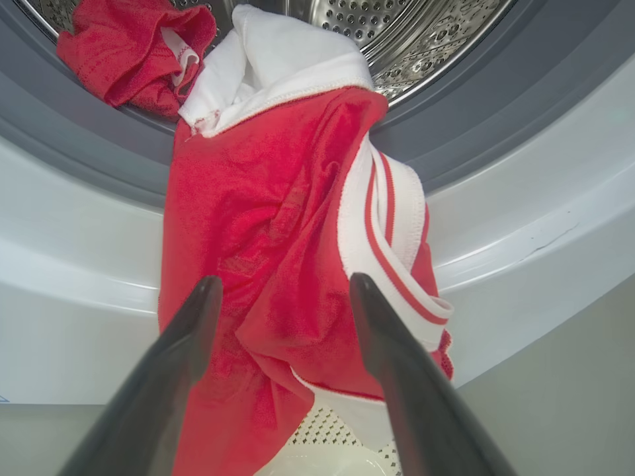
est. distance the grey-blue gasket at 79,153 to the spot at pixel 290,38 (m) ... 0.138
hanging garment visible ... Yep
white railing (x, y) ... Not in view
